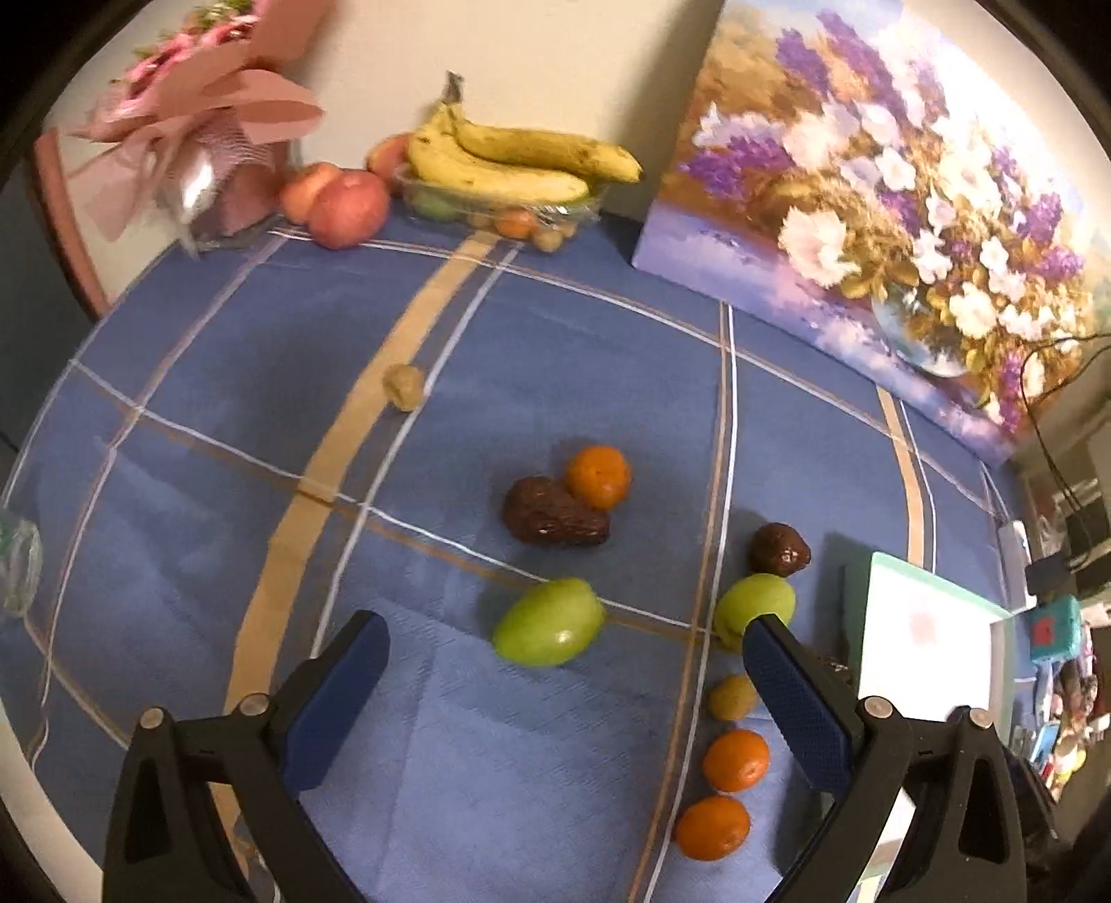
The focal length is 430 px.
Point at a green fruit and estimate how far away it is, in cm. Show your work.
Position in the image: (553, 622)
Edge pixels: (514, 661), (590, 586)
Apparent size = sqrt((590 - 514)^2 + (661 - 586)^2) = 107 px
True size ≈ 4.8 cm
Depth = focal length * true size / apparent size = 430 * 4.8 / 107 = 19.3 cm
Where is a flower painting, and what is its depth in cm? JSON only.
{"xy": [869, 192], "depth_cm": 22.4}
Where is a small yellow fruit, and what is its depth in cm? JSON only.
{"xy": [734, 697], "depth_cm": 18.6}
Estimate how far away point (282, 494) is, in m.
0.204
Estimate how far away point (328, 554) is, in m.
0.197
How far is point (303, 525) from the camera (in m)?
0.200
